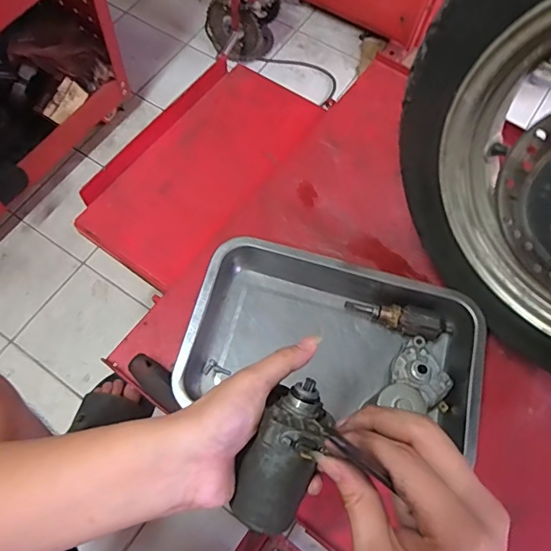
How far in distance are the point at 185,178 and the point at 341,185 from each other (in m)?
0.21

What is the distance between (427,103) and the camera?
0.47 meters

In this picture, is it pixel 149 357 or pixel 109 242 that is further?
pixel 109 242

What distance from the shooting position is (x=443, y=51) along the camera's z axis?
1.405 feet

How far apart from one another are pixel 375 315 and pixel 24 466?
0.39m

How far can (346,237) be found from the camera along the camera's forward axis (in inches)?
24.59

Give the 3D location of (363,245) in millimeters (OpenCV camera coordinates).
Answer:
(110, -38, 623)

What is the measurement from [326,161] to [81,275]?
541mm

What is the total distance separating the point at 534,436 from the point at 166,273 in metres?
0.46

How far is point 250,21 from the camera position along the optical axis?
107.0 centimetres

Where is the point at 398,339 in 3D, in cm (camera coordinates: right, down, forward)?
(14.0, 7.4, 56.4)

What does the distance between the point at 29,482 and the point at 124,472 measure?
0.06 m

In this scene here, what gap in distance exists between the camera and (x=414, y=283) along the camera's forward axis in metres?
0.56

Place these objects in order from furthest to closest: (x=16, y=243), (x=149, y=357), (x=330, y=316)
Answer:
(x=16, y=243) > (x=330, y=316) > (x=149, y=357)

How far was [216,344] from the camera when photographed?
21.45 inches

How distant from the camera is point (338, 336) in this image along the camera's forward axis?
56.7 centimetres

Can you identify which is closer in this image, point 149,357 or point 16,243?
point 149,357

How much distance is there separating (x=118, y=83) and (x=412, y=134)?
72.9 centimetres

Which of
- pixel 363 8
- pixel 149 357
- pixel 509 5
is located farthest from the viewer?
pixel 363 8

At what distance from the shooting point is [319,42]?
3.940 ft

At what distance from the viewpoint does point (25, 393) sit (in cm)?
81.0

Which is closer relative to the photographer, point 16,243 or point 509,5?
point 509,5

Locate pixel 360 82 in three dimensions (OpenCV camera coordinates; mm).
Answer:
(123, -287, 724)
